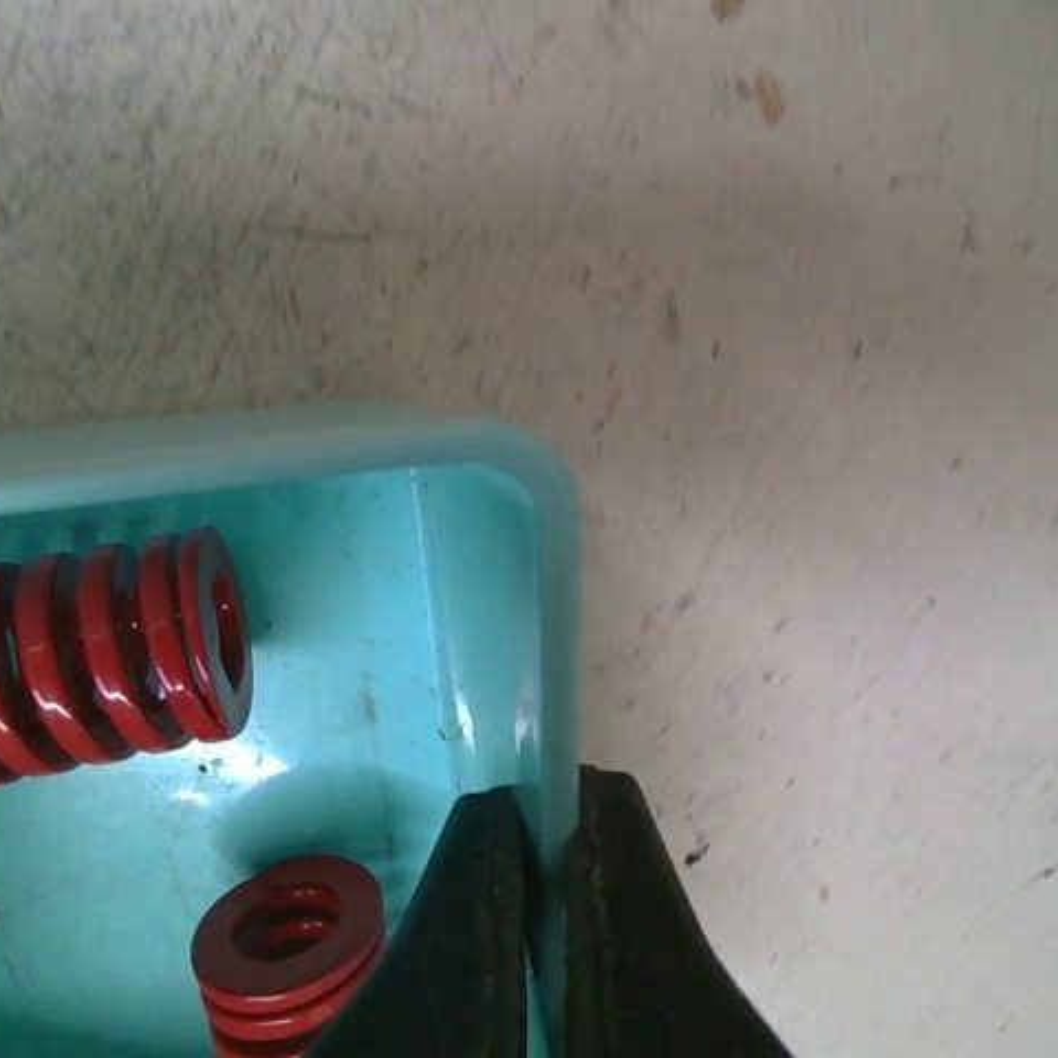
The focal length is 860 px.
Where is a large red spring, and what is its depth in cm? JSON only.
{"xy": [1, 673], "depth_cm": 10.1}
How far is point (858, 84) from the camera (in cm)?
13.3
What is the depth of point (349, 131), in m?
0.120
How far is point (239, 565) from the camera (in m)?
0.131
